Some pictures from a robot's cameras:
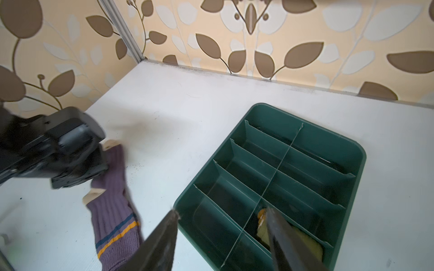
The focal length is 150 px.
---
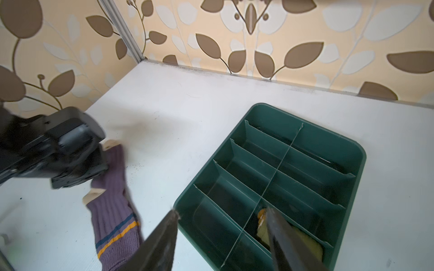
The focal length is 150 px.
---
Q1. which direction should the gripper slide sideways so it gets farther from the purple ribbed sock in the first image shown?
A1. right

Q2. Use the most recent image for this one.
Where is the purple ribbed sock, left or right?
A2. left

